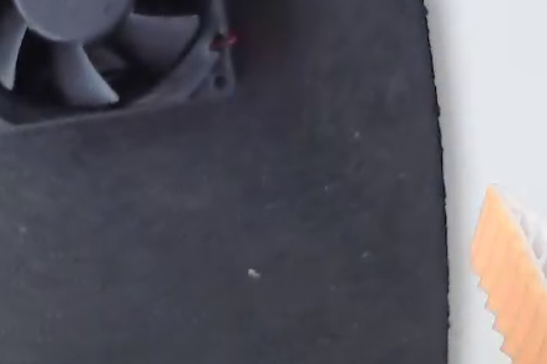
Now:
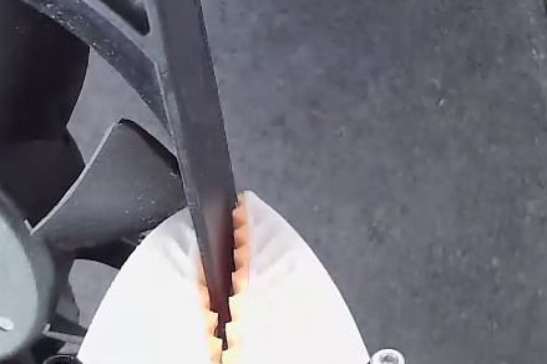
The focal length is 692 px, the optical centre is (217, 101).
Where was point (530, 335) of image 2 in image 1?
[391, 217]
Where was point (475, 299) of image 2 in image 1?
[339, 169]
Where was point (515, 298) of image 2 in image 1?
[376, 173]
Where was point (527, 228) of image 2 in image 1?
[387, 103]
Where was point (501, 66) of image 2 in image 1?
out of view
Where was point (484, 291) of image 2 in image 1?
[348, 161]
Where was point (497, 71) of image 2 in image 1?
out of view
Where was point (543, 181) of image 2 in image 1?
[402, 60]
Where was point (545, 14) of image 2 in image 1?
out of view
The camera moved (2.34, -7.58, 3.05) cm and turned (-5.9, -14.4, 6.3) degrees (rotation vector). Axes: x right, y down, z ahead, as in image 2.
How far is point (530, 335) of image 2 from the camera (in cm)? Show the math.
Match in image 1: (391, 217)
Lens distortion: too large to triangulate
Depth: about 21.0 cm
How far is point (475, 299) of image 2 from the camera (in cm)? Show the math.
Match in image 1: (339, 169)
Lens distortion: too large to triangulate
Depth: about 21.0 cm
